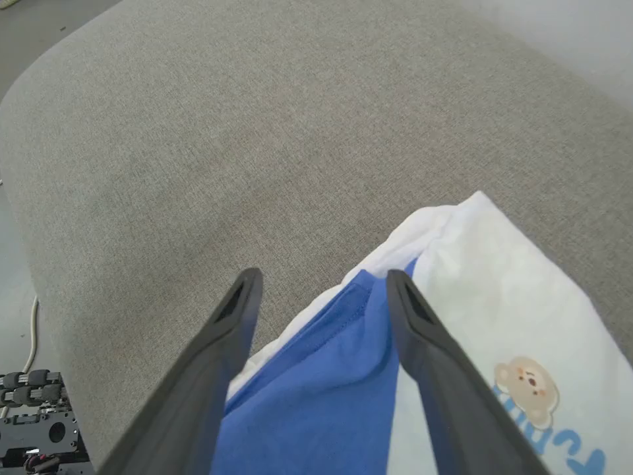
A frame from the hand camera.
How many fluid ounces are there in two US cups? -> There are 16 US fluid ounces in two US cups.
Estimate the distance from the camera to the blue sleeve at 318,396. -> roughly 15.2cm
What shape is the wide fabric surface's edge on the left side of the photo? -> Smoothly curved
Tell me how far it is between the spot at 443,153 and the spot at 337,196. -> roughly 8.1cm
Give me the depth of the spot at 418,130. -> roughly 23.8cm
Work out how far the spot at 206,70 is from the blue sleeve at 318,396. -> roughly 29.9cm
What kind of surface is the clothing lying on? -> It is lying on a broad surface covered in grey-brown woven fabric.
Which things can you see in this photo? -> I can see a blue and white piece of clothing with a cartoon animal print, a fabric-covered surface, two dark gripper fingers, some pale cord and part of a metal device.
